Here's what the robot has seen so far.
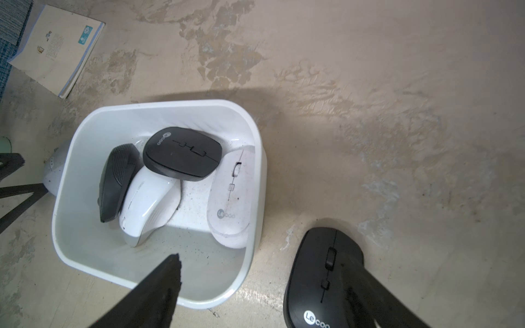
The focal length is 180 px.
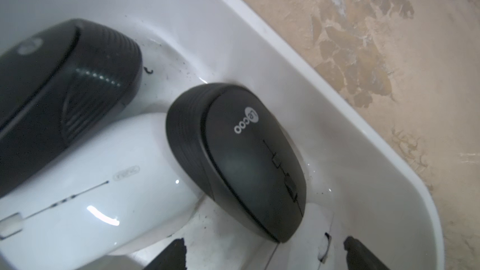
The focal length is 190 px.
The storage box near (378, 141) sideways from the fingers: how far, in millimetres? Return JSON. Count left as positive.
{"left_mm": -55}
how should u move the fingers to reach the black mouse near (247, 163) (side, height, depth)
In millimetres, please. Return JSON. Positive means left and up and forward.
{"left_mm": 11, "up_mm": 35, "forward_mm": 21}
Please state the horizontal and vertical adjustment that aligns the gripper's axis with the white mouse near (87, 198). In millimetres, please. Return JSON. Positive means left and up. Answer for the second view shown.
{"left_mm": 84, "up_mm": 27}
